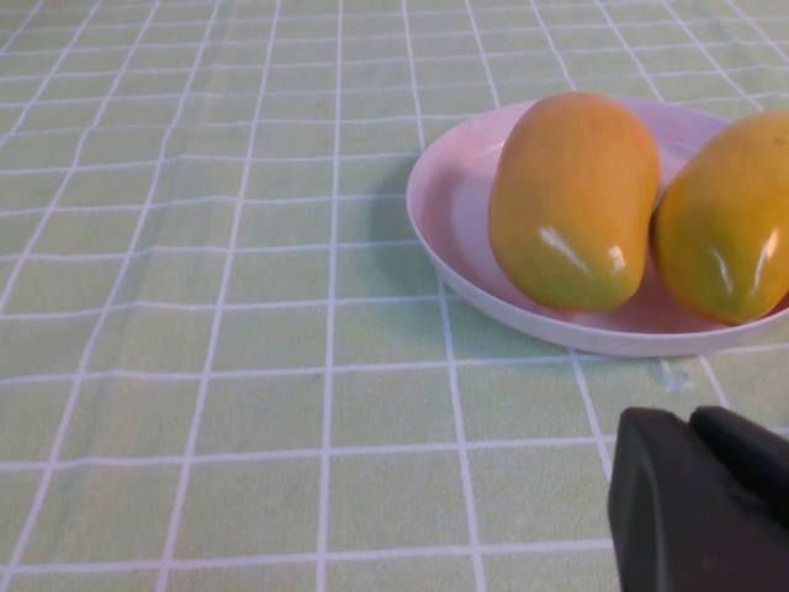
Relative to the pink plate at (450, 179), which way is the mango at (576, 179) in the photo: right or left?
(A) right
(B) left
A
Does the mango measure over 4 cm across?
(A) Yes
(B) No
A
